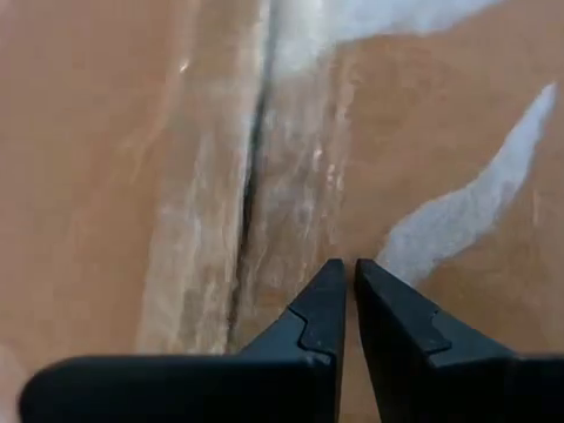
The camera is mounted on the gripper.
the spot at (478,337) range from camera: 6.0 cm
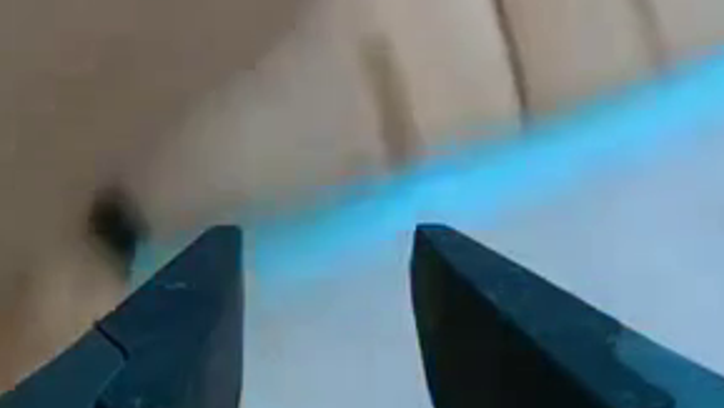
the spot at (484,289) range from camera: 8.7 cm
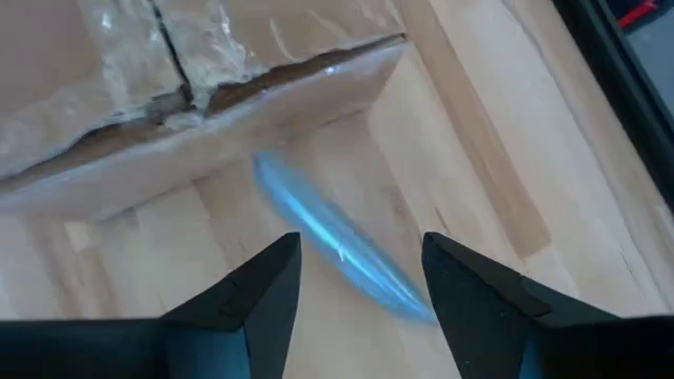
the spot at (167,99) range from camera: 15.1 cm
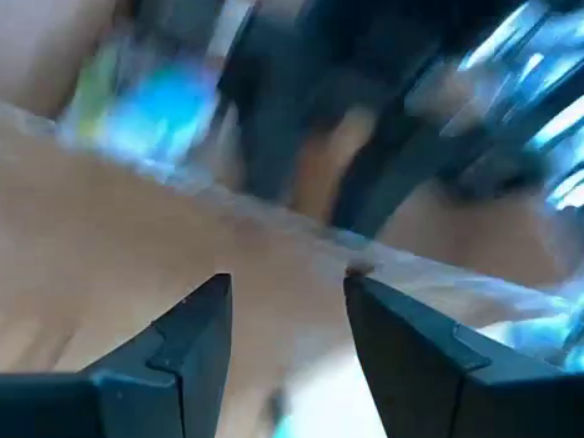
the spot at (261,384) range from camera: 27.7 cm
